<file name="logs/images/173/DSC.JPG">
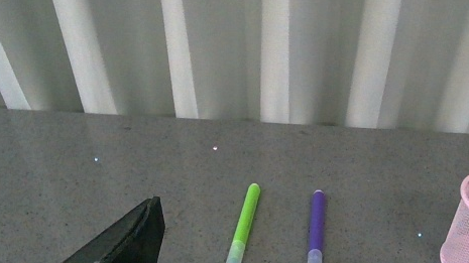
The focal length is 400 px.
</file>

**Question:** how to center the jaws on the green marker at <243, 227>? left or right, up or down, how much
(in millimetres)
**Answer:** left by 55 mm, then down by 253 mm

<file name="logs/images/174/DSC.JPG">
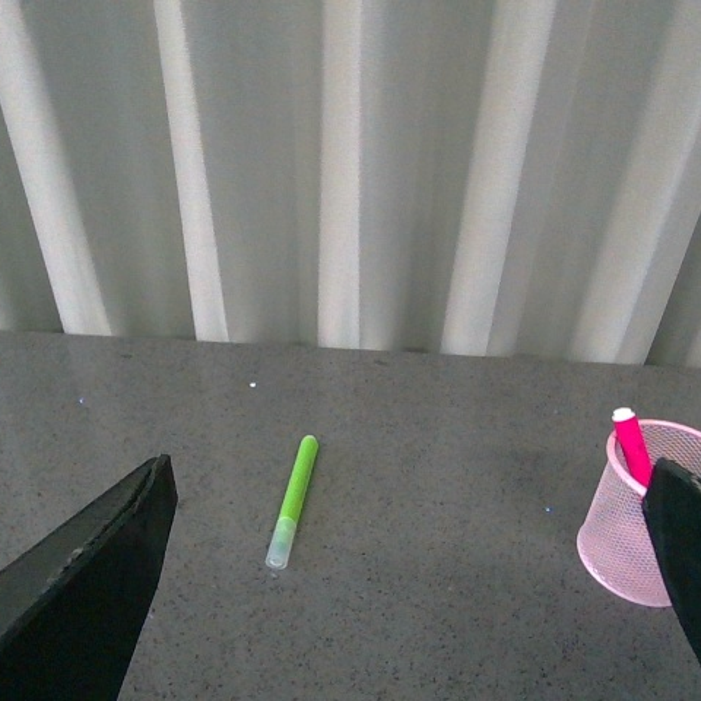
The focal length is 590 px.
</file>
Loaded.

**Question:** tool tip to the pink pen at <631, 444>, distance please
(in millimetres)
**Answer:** 311 mm

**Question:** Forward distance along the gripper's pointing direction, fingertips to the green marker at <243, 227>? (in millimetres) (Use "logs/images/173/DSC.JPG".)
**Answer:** 262 mm

